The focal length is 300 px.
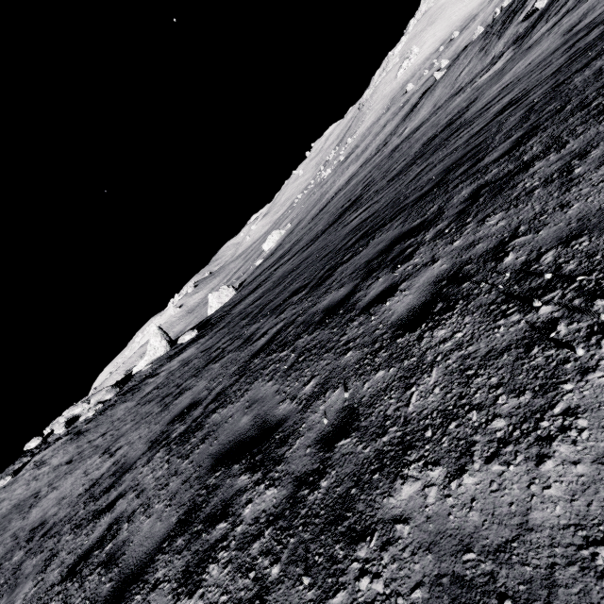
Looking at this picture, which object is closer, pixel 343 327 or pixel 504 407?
pixel 504 407

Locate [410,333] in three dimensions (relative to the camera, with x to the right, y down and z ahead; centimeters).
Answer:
(101, 30, 282)

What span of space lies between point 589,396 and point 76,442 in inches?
724

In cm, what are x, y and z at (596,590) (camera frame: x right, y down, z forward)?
(92, 90, 94)

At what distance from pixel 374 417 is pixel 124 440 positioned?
958 centimetres

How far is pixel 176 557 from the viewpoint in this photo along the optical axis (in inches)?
106

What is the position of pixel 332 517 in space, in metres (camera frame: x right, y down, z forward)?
(0.19, 1.32, 1.84)

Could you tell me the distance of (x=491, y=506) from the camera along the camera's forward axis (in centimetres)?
131

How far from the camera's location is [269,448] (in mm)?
2992

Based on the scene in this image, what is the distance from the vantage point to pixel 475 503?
1.36 metres

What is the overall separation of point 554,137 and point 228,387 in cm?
644

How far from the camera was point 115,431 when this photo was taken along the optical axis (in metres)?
11.1

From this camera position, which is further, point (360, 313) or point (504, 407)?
point (360, 313)

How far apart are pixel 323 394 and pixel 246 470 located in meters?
1.05

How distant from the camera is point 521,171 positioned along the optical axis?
3.97 metres

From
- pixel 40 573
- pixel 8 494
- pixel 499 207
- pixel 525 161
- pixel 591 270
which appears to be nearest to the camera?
pixel 591 270

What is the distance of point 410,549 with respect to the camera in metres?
1.41

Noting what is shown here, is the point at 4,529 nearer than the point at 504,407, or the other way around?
the point at 504,407

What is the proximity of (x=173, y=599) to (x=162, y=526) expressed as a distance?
120cm

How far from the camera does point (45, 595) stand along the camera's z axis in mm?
4277

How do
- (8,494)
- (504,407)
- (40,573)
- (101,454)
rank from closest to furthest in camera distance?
(504,407)
(40,573)
(101,454)
(8,494)

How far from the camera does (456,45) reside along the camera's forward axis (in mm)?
69312

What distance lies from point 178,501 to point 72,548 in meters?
3.34
